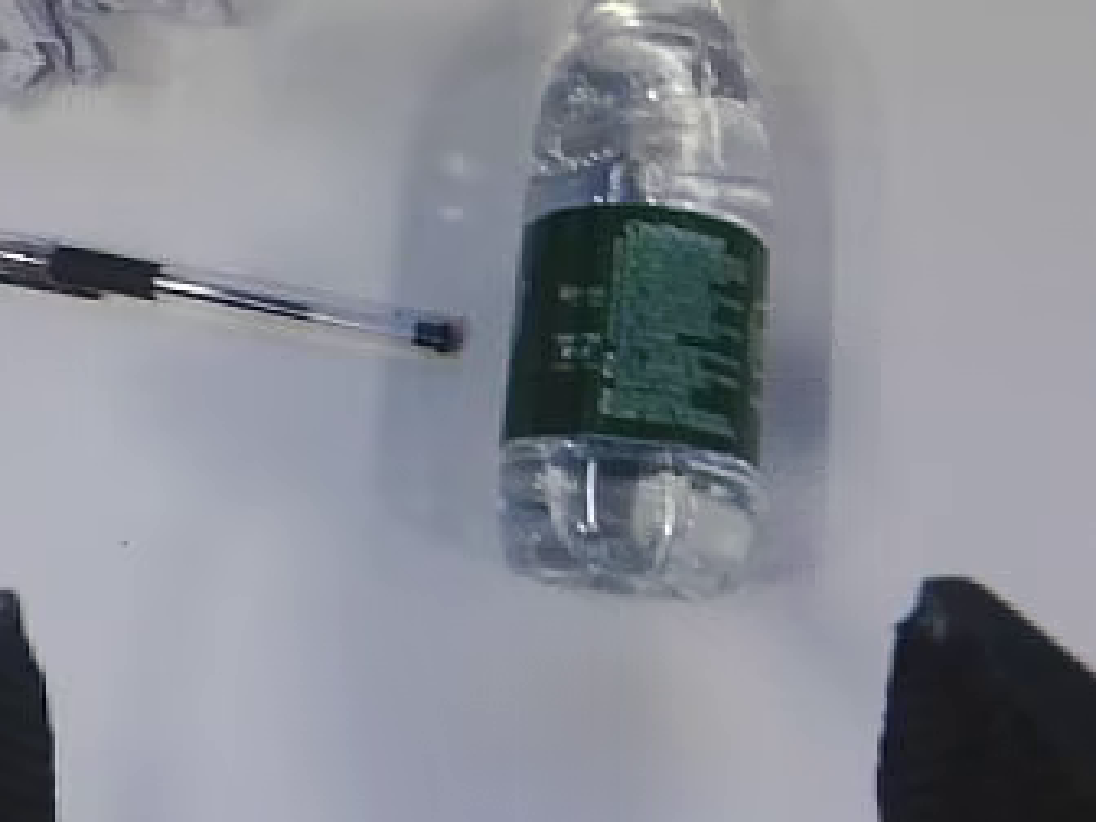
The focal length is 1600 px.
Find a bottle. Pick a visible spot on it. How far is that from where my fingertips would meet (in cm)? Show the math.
Where the fingertips would meet: at (454, 633), depth: about 12.1 cm
Bottle: at (634, 490), depth: about 35.0 cm
Forward = object depth - fingertip depth = 35.0 - 12.1 = 22.9 cm
Right of the fingertips: about 3.7 cm
Down from the fingertips: about 1.7 cm
Distance = sqrt(forward^2 + right^2 + down^2) = sqrt(22.9^2 + 3.7^2 + 1.7^2) = 23.3 cm
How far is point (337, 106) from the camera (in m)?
0.449
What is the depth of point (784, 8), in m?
0.436
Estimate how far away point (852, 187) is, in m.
0.419
